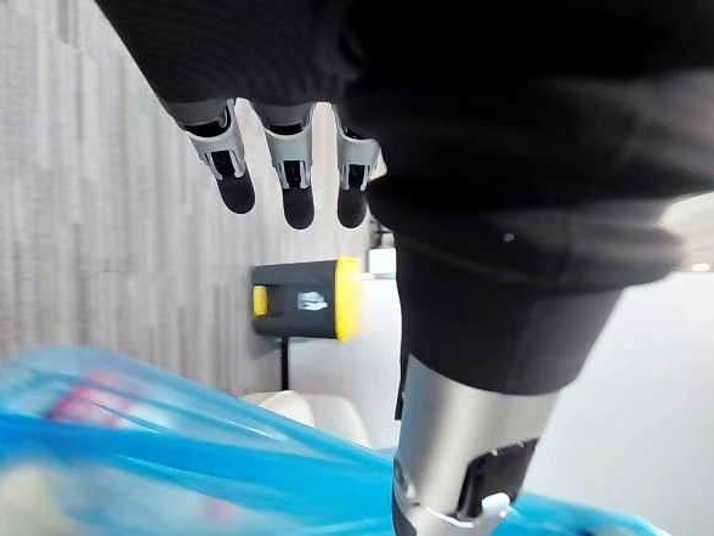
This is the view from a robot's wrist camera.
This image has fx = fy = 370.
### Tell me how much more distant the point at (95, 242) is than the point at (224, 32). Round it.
0.69 m.

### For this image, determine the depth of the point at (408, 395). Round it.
0.08 m.

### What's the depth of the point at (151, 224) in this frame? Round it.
0.87 m.

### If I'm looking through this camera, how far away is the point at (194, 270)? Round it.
1.00 m.

